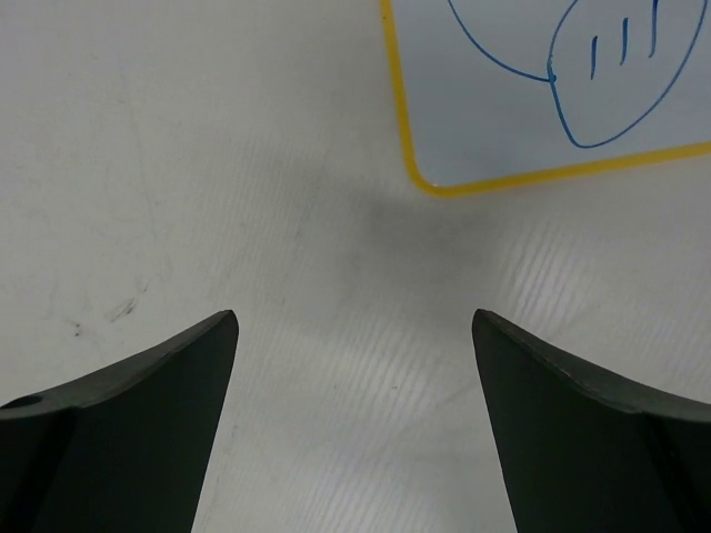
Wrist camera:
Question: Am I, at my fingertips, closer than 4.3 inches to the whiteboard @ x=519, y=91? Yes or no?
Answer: No

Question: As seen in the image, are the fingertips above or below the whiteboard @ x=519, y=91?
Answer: Below

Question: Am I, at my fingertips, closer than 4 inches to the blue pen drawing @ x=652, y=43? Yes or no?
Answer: No

